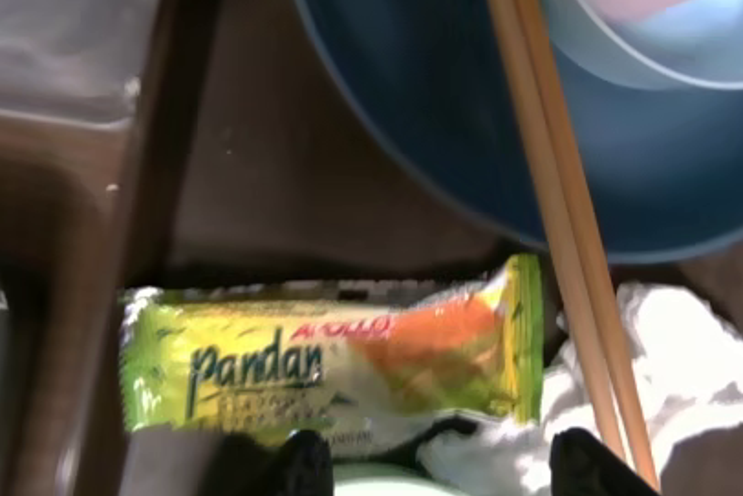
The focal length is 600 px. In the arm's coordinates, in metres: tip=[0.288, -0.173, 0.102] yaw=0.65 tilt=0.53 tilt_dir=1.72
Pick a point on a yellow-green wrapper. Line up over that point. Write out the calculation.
Yellow-green wrapper: at (332, 365)
Where the gripper would land: (348, 354)
Gap right in the picture ≈ -0.005 m
Gap up in the picture ≈ -0.004 m
Picture right, in the arm's axes = (cos(yaw), sin(yaw)) = (cos(0.65), sin(0.65)) = (0.796, 0.605)
Picture up, in the arm's axes = (-sin(yaw), cos(yaw)) = (-0.605, 0.796)
Move = gap right · picture right + gap up · picture up = -0.005 · (0.796, 0.605) + (-0.004) · (-0.605, 0.796) = (-0.002, -0.006) m
Target = tip + move = (0.288, -0.173) + (-0.002, -0.006) = (0.286, -0.179) m
Distance to move = √((-0.002)² + (-0.006)²) = 0.006 m
Lined up before the move (within 0.02 m)? 0.006 < 0.02, so yes
